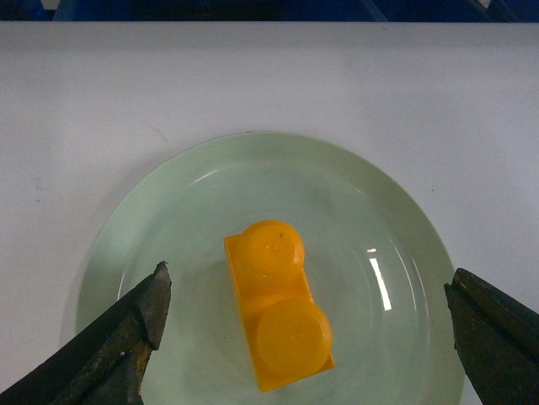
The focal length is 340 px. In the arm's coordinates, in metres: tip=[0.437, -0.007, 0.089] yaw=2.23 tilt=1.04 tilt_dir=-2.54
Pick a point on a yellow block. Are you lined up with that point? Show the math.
Yellow block: at (279, 307)
Where the gripper would land if lowered vertically: (296, 305)
Offset right in the picture: about -0.006 m
Offset up in the picture: about 0.000 m
Picture right, in the arm's axes = (cos(yaw), sin(yaw)) = (cos(2.23), sin(2.23)) = (-0.612, 0.790)
Picture up, in the arm's axes = (-sin(yaw), cos(yaw)) = (-0.790, -0.612)
Move = offset right * picture right + offset up * picture up = -0.006 * (-0.612, 0.790) + 0.000 * (-0.790, -0.612) = (0.004, -0.005) m
New position = tip + move = (0.437, -0.007) + (0.004, -0.005) = (0.441, -0.012) m
Length of the move = sqrt(0.004^2 + (-0.005)^2) = 0.006 m
Lined up (within 0.02 m)? 0.006 < 0.02, so yes
